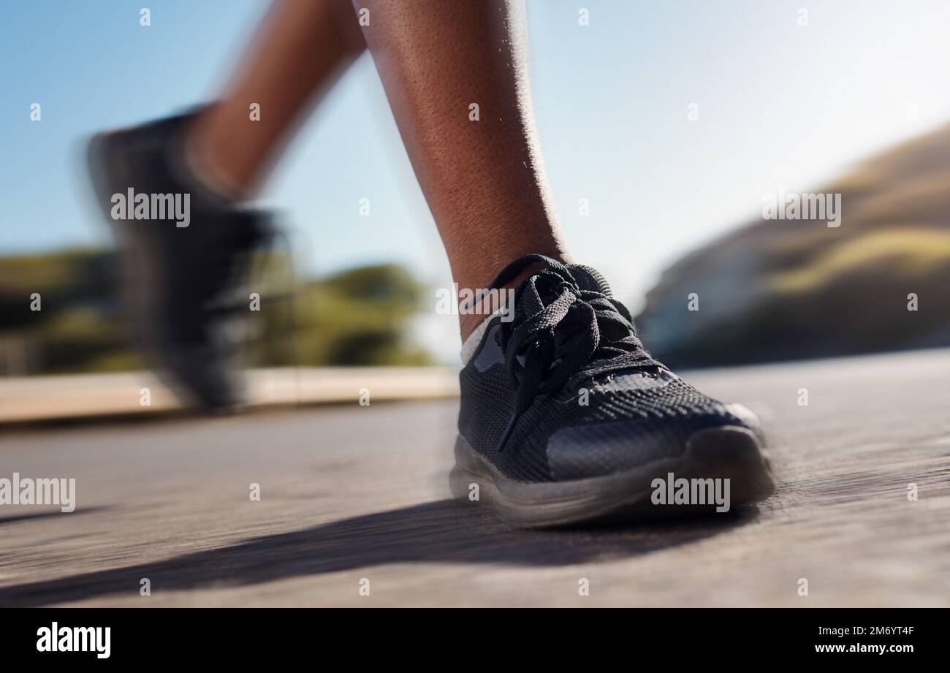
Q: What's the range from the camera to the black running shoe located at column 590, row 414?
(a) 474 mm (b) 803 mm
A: b
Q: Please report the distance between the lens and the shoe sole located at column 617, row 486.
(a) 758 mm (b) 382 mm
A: a
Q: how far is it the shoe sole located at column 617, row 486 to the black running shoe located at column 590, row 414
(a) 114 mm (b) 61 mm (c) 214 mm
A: b
